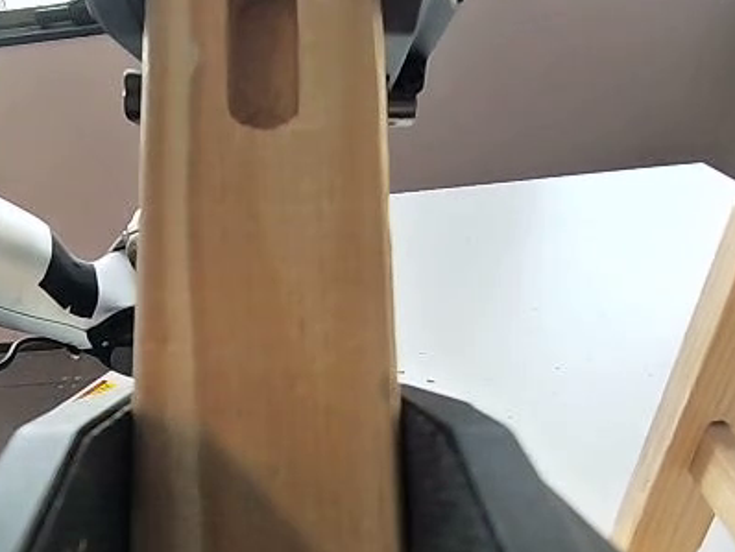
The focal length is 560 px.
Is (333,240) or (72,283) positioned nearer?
(333,240)

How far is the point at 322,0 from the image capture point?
4.05 inches

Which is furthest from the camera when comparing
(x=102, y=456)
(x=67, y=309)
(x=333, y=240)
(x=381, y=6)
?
(x=67, y=309)

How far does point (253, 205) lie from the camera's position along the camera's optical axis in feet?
0.29

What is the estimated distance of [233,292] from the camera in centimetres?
8.5

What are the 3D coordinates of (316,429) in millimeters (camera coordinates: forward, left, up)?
(80, 7, -22)

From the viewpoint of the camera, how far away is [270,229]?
0.09m

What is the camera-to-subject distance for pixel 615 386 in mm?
507

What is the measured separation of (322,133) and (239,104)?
0.01 metres

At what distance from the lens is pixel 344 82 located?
0.323 feet

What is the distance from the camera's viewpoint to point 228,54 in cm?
9.7

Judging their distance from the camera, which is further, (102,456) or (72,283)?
(72,283)

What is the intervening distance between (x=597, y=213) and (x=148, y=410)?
81.3 cm

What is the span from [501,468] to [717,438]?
0.764ft

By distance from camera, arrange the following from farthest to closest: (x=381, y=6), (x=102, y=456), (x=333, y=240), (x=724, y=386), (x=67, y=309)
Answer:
(x=67, y=309), (x=724, y=386), (x=381, y=6), (x=333, y=240), (x=102, y=456)

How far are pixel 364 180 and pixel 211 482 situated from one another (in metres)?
0.05

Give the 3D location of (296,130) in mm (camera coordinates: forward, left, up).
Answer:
(95, 12, 23)

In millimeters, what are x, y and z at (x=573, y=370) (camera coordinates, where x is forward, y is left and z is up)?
(526, -182, -86)

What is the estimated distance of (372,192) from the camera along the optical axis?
0.306 ft

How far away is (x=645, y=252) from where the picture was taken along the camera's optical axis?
0.71m

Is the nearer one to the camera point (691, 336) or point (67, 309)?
point (691, 336)

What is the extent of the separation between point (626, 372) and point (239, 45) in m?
0.51

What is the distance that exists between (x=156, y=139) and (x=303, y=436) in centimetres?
5.4
